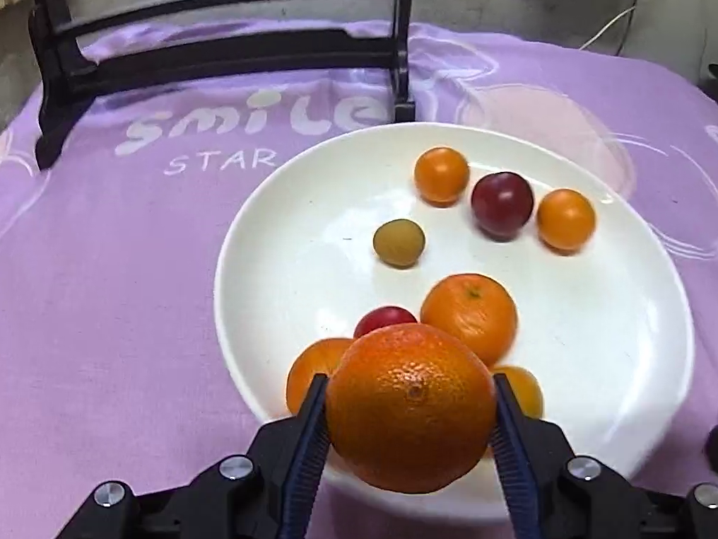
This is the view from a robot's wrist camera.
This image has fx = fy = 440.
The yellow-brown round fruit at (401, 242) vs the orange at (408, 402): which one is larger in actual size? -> The orange
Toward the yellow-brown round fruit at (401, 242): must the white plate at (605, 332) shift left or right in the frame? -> Left
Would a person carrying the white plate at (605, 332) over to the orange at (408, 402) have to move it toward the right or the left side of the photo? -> Left
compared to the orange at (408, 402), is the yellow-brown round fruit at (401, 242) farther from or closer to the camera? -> Farther
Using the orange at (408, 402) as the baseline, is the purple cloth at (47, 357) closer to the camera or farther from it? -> Farther
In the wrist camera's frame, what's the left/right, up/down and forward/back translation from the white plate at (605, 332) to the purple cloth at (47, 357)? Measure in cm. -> Left 32.1 centimetres, down 1.5 centimetres, back 4.6 centimetres
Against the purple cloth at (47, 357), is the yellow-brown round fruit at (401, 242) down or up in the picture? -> Up
